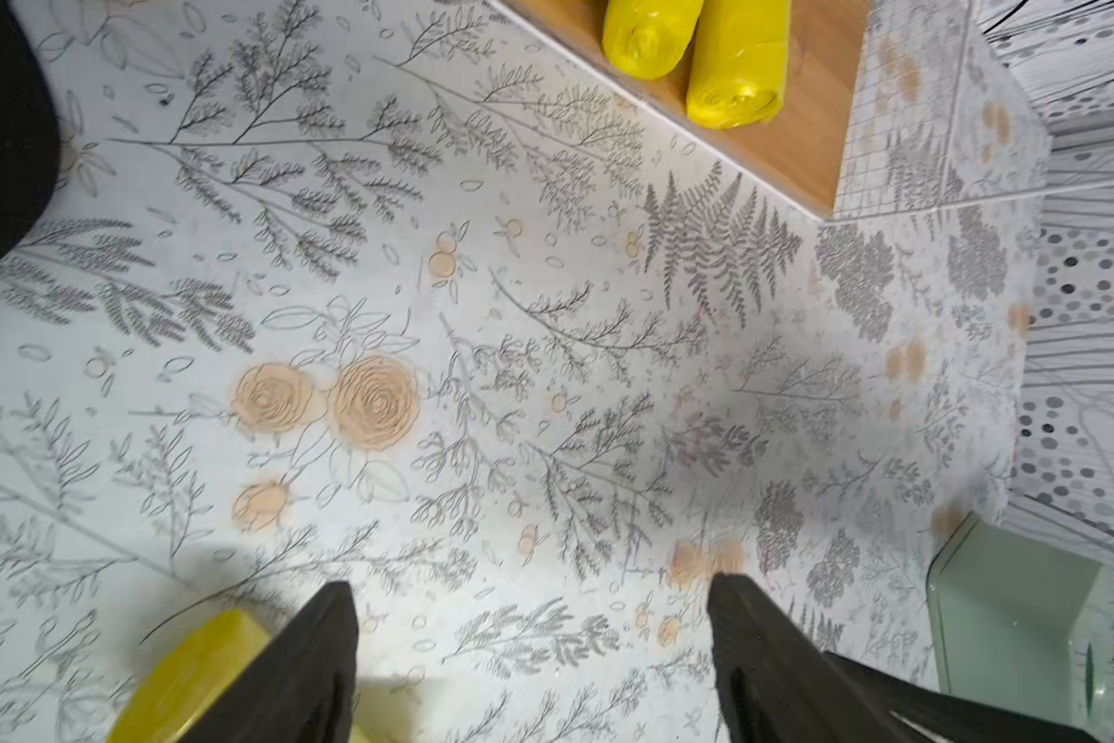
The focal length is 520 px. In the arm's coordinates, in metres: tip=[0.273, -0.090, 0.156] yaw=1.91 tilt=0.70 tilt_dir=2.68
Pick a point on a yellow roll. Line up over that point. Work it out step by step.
Yellow roll: pixel (183, 679)
Spot straight below the gripper: (350, 432)
Gap right in the picture ≈ -0.058 m
Gap up in the picture ≈ -0.060 m
Picture right, in the arm's axes = (cos(yaw), sin(yaw)) = (cos(1.91), sin(1.91)) = (-0.333, 0.943)
Picture up, in the arm's axes = (-sin(yaw), cos(yaw)) = (-0.943, -0.333)
Move = gap right · picture right + gap up · picture up = -0.058 · (-0.333, 0.943) + (-0.060) · (-0.943, -0.333) = (0.076, -0.035) m
Goal = tip + move = (0.273, -0.090) + (0.076, -0.035) = (0.349, -0.125) m
Length of the move = √(0.076² + (-0.035)²) = 0.084 m
Lined up before moving (within 0.02 m)? 0.084 ≥ 0.02, so no
